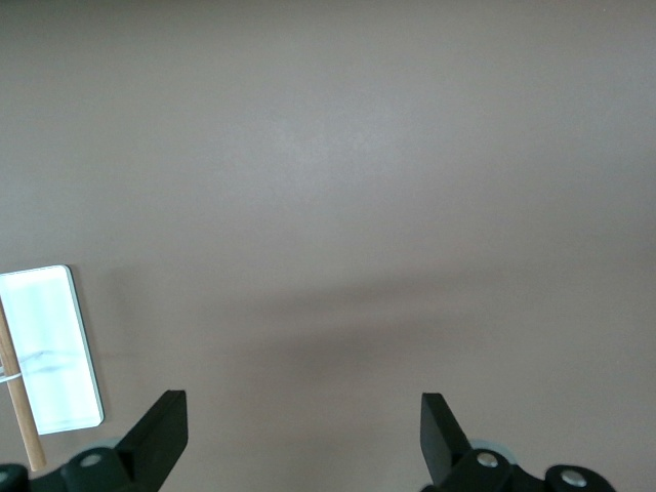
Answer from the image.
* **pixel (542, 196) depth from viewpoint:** 532 millimeters
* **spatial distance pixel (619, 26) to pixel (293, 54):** 418 millimeters
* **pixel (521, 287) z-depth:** 547 millimeters
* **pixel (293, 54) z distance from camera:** 516 millimeters
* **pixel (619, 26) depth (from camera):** 504 millimeters
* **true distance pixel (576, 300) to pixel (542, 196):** 154 millimeters
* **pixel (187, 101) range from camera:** 526 millimeters
